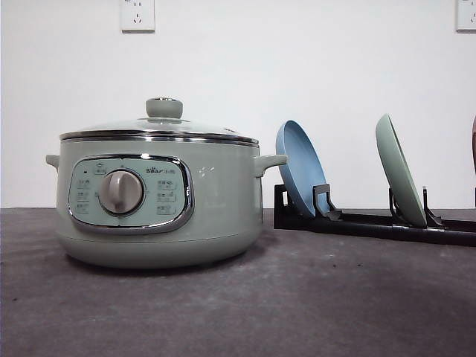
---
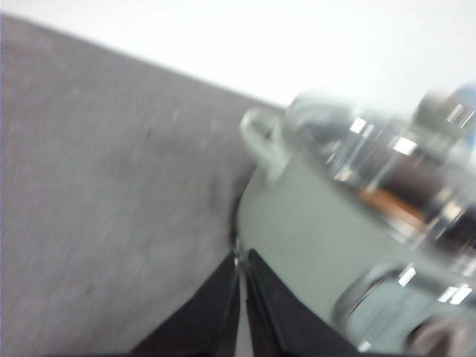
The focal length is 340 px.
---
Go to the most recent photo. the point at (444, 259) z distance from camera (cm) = 20
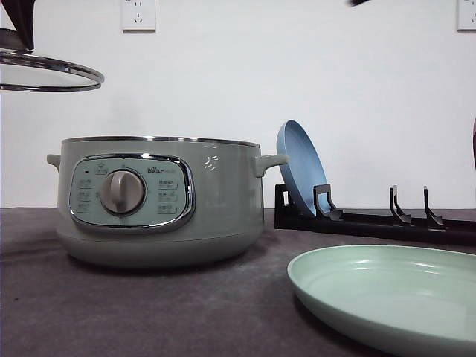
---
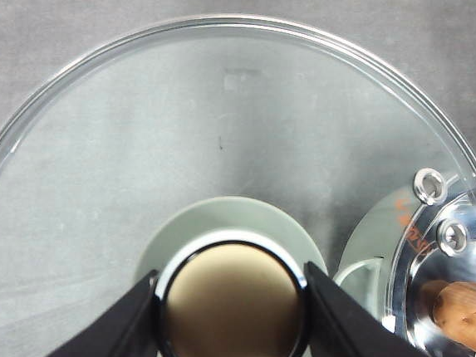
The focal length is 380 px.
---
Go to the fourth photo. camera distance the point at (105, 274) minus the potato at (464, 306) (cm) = 10
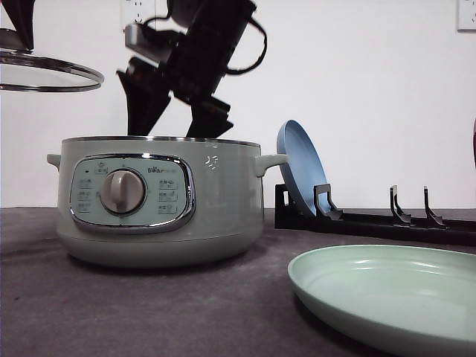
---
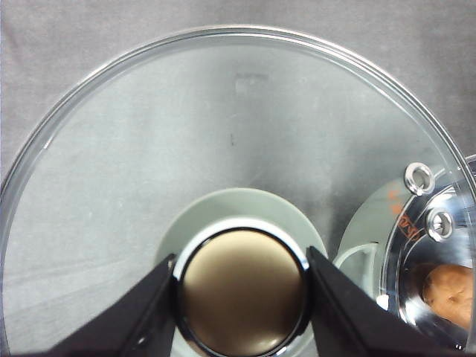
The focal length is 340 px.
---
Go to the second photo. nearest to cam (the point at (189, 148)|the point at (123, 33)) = point at (189, 148)
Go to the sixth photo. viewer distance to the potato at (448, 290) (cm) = 30
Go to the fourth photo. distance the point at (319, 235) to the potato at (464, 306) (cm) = 15
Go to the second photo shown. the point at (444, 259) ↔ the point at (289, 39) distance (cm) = 59
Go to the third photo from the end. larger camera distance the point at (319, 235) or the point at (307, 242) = point at (319, 235)
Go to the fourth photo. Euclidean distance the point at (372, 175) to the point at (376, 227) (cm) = 12
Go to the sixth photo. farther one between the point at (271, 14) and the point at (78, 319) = point at (271, 14)
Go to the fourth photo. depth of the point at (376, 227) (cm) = 32
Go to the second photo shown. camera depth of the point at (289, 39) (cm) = 69
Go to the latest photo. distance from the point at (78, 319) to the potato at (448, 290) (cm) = 38
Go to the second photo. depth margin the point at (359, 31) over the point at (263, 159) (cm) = 43
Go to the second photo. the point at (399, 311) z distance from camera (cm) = 21
